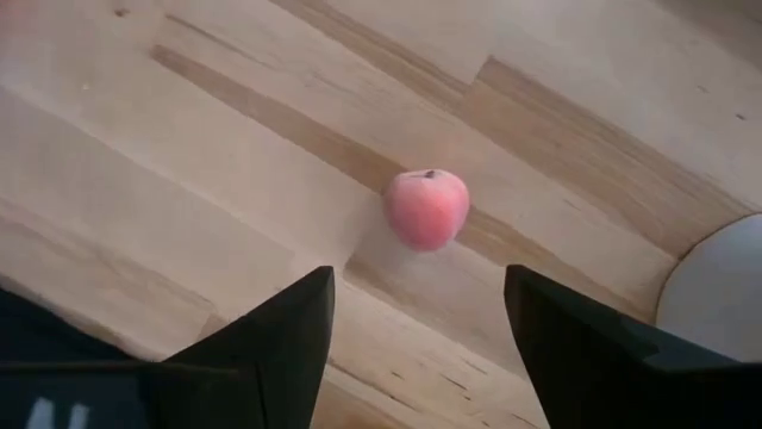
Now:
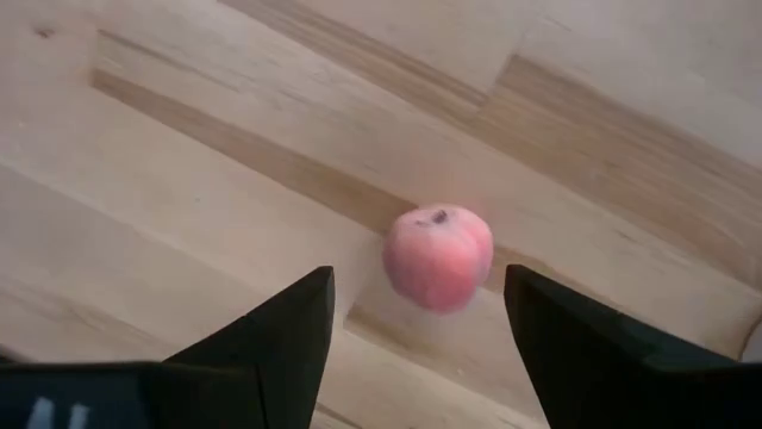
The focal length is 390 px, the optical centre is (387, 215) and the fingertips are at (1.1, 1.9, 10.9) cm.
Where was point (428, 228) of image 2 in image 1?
[420, 179]
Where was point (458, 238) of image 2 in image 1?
[445, 190]
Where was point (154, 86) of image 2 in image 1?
[206, 62]
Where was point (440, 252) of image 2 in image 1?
[431, 199]
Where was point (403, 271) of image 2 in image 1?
[400, 213]
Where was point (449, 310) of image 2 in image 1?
[434, 253]
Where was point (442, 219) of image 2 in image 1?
[432, 176]
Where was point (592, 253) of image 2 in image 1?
[544, 216]
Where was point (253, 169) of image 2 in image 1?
[279, 135]
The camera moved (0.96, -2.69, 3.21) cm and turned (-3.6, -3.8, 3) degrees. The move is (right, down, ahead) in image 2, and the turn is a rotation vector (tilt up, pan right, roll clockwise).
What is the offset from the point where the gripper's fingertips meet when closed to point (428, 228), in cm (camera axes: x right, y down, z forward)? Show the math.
Same point in image 1: (420, 179)
Lens distortion: small
Corrected for the turn = (420, 179) rotated by (3.6, 3.8, -3) degrees = (444, 151)
Parallax in y = 151 - 228 = -77 px
Pixels from centre = 151 - 215 = -64 px
Depth = (focal length · move down - pixels from centre · move ahead) / parallax = (390 · (-2.69) - (-64) · 3.21) / (-77) = (-1049.1 - (-205.44)) / (-77) = -843.66 / (-77) = 11.0 cm
Right of the camera = (x - centre x) · depth / focal length = (428 - 387) · 11.0 / 390 = 1.2 cm
Down from the camera = (y - centre y) · depth / focal length = (228 - 215) · 11.0 / 390 = 0.4 cm
Offset = (right, down, depth) - fingertips = (1.2, 0.4, 11.0) - (1.1, 1.9, 10.9) = (0.1, -1.5, 0.1) cm
If I closed now, would that point be between the fingertips? maybe
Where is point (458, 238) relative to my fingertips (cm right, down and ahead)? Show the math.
Same point in image 1: (445, 190)
Lens distortion: small
Corrected for the turn = (445, 190) rotated by (3.6, 3.8, -3) degrees = (470, 161)
Parallax in y = 161 - 238 = -77 px
Pixels from centre = 161 - 215 = -54 px
Depth = (focal length · move down - pixels from centre · move ahead) / parallax = (390 · (-2.69) - (-54) · 3.21) / (-77) = (-1049.1 - (-173.34)) / (-77) = -875.76 / (-77) = 11.4 cm
Right of the camera = (x - centre x) · depth / focal length = (458 - 387) · 11.4 / 390 = 2.1 cm
Down from the camera = (y - centre y) · depth / focal length = (238 - 215) · 11.4 / 390 = 0.7 cm
Offset = (right, down, depth) - fingertips = (2.1, 0.7, 11.4) - (1.1, 1.9, 10.9) = (1.0, -1.2, 0.5) cm
If I closed now, would that point be between the fingertips? maybe
